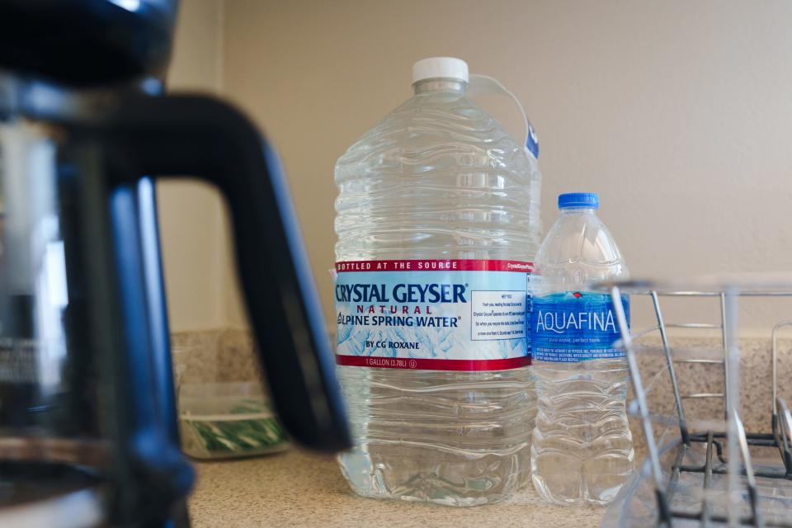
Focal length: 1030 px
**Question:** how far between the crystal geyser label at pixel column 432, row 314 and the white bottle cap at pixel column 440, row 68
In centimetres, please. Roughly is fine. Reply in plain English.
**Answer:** Going straight from the crystal geyser label at pixel column 432, row 314 to the white bottle cap at pixel column 440, row 68 covers 17 centimetres.

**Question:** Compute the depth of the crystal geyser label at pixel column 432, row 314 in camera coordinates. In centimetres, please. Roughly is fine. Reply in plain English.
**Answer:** The crystal geyser label at pixel column 432, row 314 appears at a camera distance of 61 centimetres.

